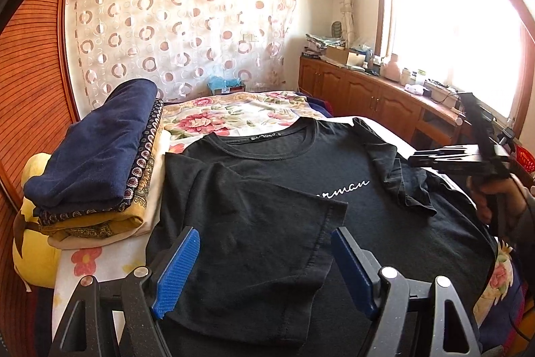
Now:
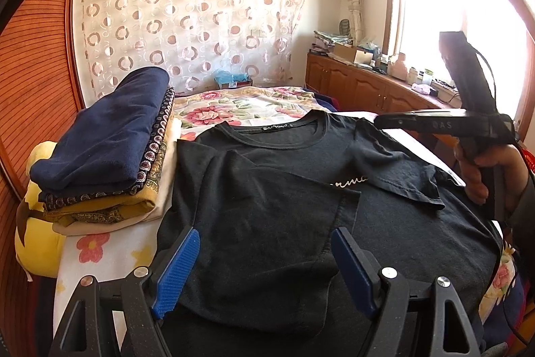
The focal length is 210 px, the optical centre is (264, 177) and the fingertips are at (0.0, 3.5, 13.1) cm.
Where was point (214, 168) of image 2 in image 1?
[200, 181]
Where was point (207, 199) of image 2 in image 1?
[193, 214]
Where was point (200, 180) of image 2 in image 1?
[186, 195]
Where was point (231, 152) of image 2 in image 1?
[218, 165]
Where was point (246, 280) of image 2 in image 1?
[232, 294]
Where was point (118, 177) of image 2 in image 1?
[105, 196]
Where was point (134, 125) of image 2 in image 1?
[121, 142]
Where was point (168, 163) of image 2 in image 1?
[156, 177]
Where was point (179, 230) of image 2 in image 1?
[167, 244]
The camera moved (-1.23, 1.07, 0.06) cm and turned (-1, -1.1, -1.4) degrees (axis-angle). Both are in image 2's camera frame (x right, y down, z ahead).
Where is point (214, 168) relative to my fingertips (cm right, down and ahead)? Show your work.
Same point in image 1: (200, 181)
Lens distortion: small
Without the rotation = (200, 181) rotated by (1, 1.1, 1.4) degrees = (204, 176)
Disparity in x = 204 - 214 = -10 px
Pixels from centre = 204 - 264 = -60 px
Depth = (focal length × move right - pixels from centre × move ahead) / disparity = (210 × (-1.23) - (-60) × 0.06) / (-10) = (-258.3 - (-3.6)) / (-10) = -254.7 / (-10) = 25.5 cm
Right of the camera ≈ -6.2 cm
Down from the camera ≈ -1.2 cm
Offset = (right, down, depth) - fingertips = (-6.2, -1.2, 25.5) - (0.0, 3.5, 13.1) = (-6.2, -4.7, 12.4) cm
Between the fingers? no
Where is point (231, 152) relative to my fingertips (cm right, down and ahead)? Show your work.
Same point in image 1: (218, 165)
Lens distortion: small
Without the rotation = (218, 165) rotated by (1, 1.1, 1.4) degrees = (223, 160)
Disparity in x = 223 - 231 = -8 px, too small to triangulate
Estimated depth ≈ 27.9 cm
Right of the camera = (x - centre x) × depth / focal length = (231 - 264) × 27.9 / 210 = -4.4 cm
Down from the camera = (y - centre y) × depth / focal length = (152 - 177) × 27.9 / 210 = -3.3 cm
Offset = (right, down, depth) - fingertips = (-4.4, -3.3, 27.9) - (0.0, 3.5, 13.1) = (-4.4, -6.8, 14.8) cm
Between the fingers? no
